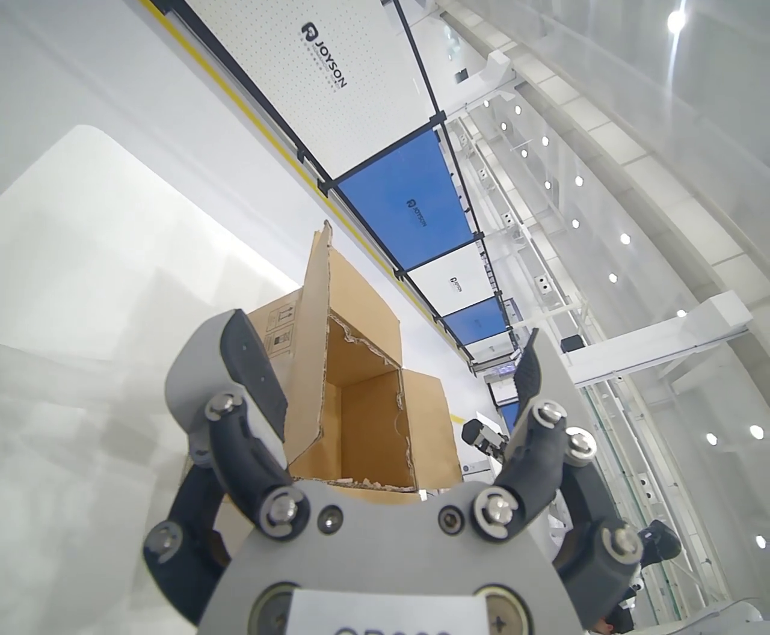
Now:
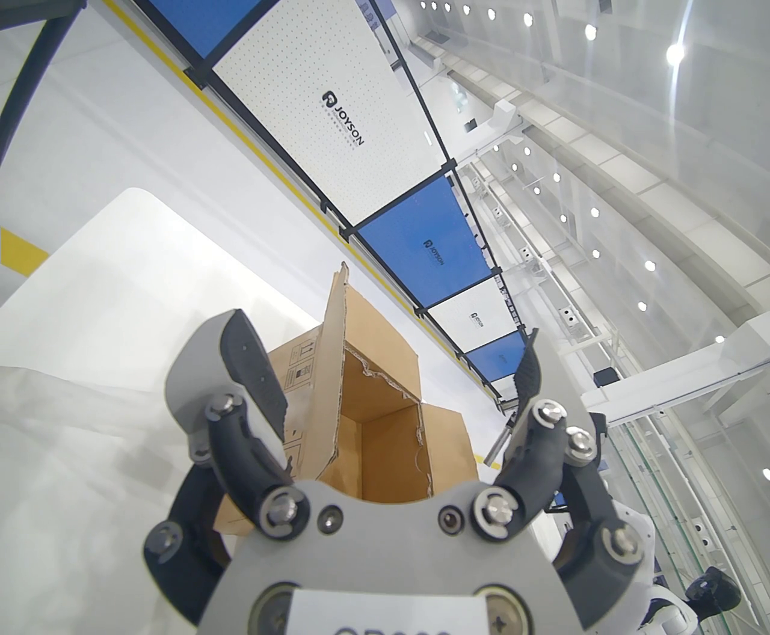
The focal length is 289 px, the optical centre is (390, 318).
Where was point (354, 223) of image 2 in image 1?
[333, 177]
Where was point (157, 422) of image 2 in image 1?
[122, 392]
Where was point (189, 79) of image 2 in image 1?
[151, 2]
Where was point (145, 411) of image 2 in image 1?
[109, 381]
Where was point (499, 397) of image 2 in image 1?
[472, 359]
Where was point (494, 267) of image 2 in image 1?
[477, 231]
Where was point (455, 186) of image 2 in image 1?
[442, 141]
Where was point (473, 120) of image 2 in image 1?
[464, 70]
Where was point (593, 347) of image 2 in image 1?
[563, 315]
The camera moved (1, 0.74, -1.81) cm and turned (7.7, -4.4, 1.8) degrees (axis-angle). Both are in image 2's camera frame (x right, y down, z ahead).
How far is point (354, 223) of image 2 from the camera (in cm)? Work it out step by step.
In image 1: (333, 177)
Lens distortion: small
Corrected for the turn = (333, 177) rotated by (-7.7, 4.4, -1.8) degrees = (355, 225)
Disparity in y = 225 − 223 = 2 px, too small to triangulate
Estimated depth ≈ 264.7 cm
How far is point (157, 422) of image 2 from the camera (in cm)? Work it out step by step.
In image 1: (122, 392)
Lens distortion: too large to triangulate
Estimated depth ≈ 32.5 cm
